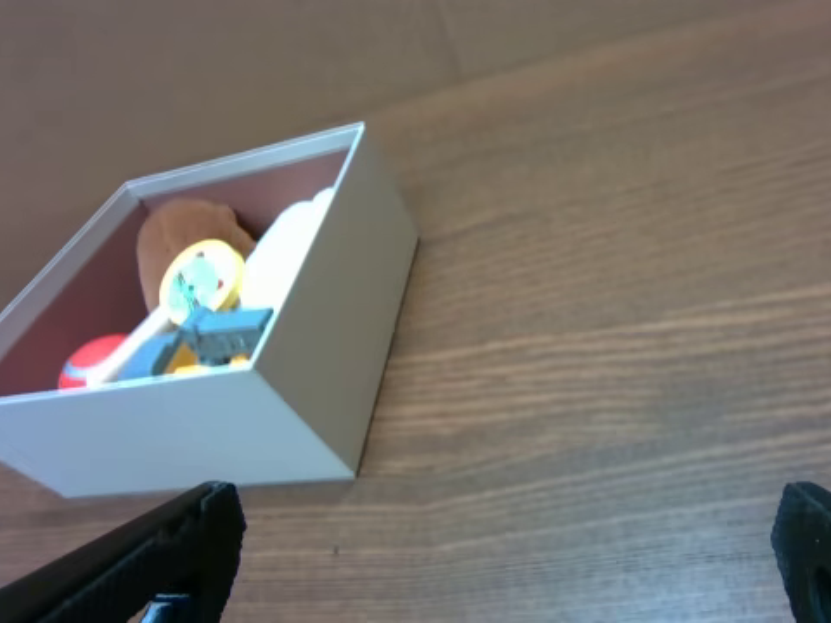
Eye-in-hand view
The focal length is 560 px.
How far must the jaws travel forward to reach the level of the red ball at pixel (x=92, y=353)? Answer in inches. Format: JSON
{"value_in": 7.9}

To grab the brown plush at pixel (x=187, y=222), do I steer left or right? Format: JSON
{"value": "left"}

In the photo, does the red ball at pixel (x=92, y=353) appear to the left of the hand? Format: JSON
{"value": true}

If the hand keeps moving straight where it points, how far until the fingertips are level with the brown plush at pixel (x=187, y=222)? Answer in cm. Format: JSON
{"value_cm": 26.8}

